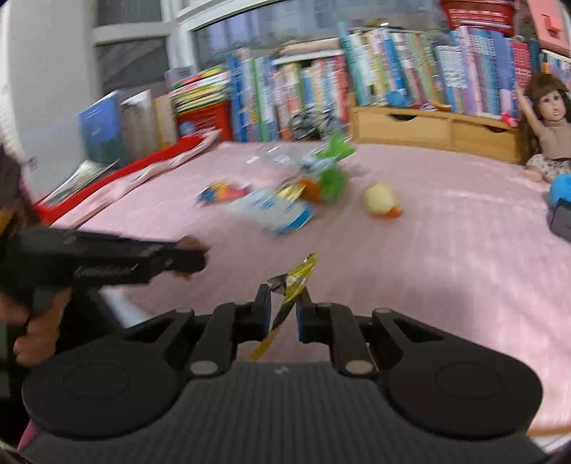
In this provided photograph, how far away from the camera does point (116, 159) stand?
616mm

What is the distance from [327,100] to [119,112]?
57.3 cm

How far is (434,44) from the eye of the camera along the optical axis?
0.45 metres

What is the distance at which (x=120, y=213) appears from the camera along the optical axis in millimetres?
432

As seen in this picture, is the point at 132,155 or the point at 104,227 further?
the point at 132,155

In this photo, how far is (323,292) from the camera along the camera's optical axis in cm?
21.3

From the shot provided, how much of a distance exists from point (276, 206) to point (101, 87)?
0.86m

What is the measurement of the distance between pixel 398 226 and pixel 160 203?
0.38m

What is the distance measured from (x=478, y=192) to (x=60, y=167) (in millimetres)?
1047

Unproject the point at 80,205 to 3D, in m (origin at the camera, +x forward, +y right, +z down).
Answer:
(0.455, -0.440, -0.049)

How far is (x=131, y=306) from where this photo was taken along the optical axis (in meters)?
0.23

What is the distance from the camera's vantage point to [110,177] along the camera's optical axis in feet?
1.76

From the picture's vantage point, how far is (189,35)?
0.89 meters

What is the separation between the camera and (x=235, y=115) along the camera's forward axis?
75.3cm

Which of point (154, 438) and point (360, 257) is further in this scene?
point (360, 257)

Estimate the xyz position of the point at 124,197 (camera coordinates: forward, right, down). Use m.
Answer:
(0.506, -0.345, -0.067)

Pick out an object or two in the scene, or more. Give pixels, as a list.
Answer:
- yellow-green foil wrapper [298,276]

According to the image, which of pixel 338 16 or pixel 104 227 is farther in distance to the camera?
pixel 338 16
